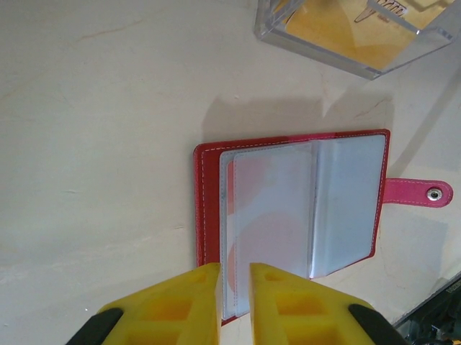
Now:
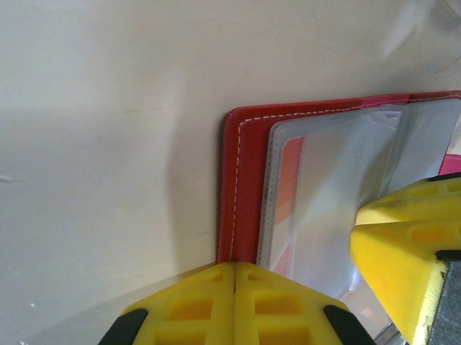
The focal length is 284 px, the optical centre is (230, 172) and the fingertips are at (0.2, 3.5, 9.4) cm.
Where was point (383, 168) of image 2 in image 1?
[312, 183]
